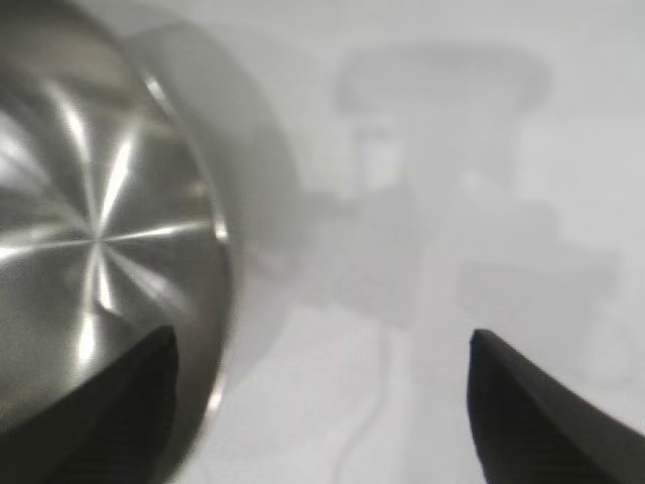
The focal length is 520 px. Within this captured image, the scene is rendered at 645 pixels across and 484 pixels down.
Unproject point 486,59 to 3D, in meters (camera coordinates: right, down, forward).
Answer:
(0.087, -0.093, 0.283)

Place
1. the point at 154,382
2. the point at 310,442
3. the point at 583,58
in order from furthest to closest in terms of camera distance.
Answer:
the point at 310,442 > the point at 583,58 > the point at 154,382

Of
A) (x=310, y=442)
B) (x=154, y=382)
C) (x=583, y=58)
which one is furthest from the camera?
(x=310, y=442)

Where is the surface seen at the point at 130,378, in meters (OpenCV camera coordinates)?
(-0.036, 0.027, 0.095)

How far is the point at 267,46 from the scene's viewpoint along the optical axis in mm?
300

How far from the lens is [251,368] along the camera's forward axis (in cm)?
31.8

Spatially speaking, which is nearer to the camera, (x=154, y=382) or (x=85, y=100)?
(x=154, y=382)

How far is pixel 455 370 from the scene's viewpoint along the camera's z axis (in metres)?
0.300

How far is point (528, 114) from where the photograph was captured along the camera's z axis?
0.282 meters

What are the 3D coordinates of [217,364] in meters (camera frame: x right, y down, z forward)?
(-0.067, 0.082, 0.320)

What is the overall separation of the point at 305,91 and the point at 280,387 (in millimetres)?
178

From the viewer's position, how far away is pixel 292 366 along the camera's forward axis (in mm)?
314

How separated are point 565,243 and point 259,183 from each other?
17.6 cm

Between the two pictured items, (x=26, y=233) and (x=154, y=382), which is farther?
(x=26, y=233)

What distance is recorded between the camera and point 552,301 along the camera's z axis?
0.288 m

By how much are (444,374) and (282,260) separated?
4.55 inches

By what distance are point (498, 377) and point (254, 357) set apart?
0.233 metres

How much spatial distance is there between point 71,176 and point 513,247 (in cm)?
25.4

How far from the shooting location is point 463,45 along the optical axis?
0.284 metres

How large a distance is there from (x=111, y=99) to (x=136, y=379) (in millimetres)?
247

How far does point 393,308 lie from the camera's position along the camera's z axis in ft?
0.991

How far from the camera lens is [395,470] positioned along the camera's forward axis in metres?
0.309
